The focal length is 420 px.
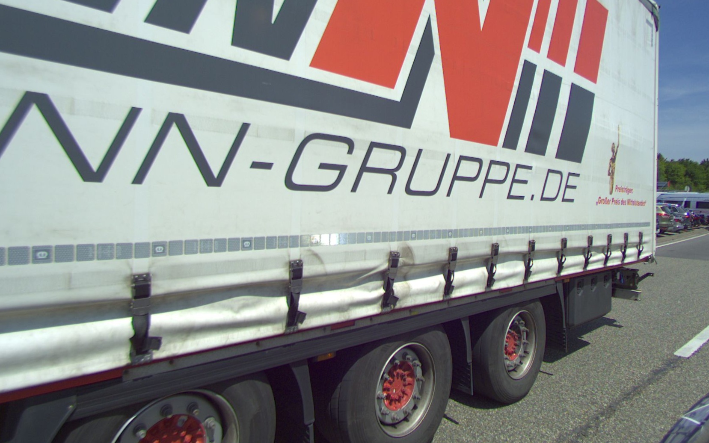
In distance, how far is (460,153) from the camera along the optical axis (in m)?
2.57

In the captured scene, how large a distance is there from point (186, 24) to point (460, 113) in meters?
1.63

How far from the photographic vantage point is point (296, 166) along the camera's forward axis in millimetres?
1705

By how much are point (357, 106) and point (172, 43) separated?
0.73 m

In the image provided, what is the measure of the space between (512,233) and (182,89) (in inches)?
90.8

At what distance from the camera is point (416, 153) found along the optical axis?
2191mm

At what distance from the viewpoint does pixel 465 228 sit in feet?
8.55

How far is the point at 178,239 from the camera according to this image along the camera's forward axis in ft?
4.84

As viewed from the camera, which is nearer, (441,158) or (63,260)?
(63,260)

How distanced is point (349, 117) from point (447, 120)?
63cm

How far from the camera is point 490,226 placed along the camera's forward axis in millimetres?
2777

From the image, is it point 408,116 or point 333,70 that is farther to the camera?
point 408,116

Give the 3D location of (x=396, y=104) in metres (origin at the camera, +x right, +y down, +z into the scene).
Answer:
(0.19, -0.51, 1.93)

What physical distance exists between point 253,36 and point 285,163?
457 millimetres

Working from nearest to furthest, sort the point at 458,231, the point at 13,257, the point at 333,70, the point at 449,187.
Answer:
the point at 13,257 < the point at 333,70 < the point at 449,187 < the point at 458,231

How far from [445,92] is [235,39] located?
1055 mm

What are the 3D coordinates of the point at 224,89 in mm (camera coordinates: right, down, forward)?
(-457, -450, 1487)

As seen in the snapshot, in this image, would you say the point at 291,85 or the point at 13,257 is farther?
the point at 291,85

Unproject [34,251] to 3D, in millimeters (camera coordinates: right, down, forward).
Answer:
(-923, 84, 1230)

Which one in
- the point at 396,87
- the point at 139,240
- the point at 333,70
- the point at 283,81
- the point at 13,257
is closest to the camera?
the point at 13,257

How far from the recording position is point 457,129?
2.49m

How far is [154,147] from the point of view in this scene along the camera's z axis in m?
1.42

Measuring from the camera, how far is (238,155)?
1.53 m
